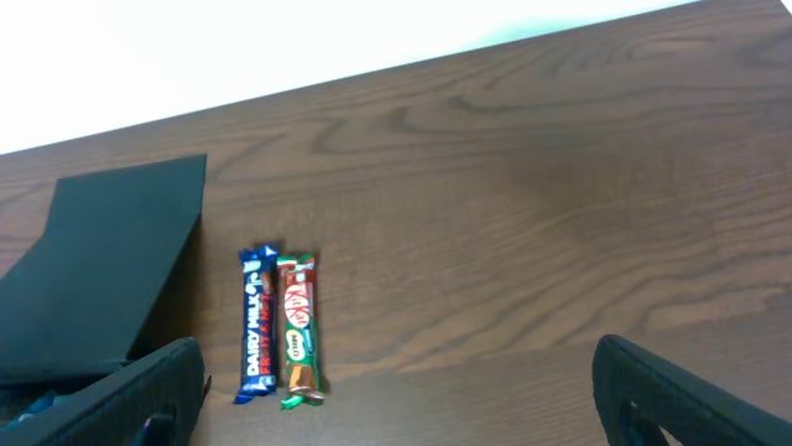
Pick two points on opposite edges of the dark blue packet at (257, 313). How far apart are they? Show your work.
True span ≈ 14.0 cm
Opposite edges: (255, 395), (260, 246)
Span in pixels = √((260 - 255)² + (395 - 246)²) = 149 px
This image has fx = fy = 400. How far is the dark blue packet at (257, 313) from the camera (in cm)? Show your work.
Depth = focal length · true span / span in pixels = 400 · 14.0 / 149 = 37.6 cm
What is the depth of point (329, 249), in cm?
41.8
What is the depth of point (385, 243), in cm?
41.2
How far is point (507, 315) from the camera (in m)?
0.369
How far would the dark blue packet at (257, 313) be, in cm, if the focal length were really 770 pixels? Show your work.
Depth = focal length · true span / span in pixels = 770 · 14.0 / 149 = 72.3 cm
